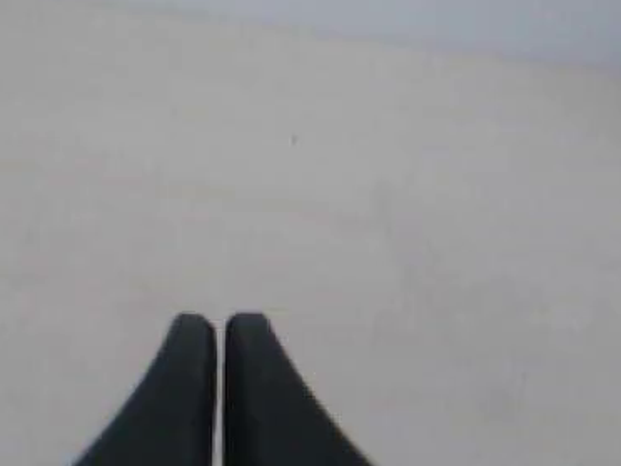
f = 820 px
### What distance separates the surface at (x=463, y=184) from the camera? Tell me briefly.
The surface at (x=463, y=184) has a depth from the camera of 512 millimetres.

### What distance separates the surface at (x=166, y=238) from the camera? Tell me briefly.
The surface at (x=166, y=238) has a depth from the camera of 416 millimetres.

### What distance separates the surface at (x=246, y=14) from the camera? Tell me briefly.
The surface at (x=246, y=14) has a depth from the camera of 634 millimetres.

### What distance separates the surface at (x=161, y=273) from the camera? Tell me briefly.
The surface at (x=161, y=273) has a depth from the camera of 395 millimetres.

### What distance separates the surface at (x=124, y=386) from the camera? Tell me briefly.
The surface at (x=124, y=386) has a depth from the camera of 337 millimetres.

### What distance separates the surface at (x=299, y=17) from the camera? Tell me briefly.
The surface at (x=299, y=17) has a depth from the camera of 639 millimetres.

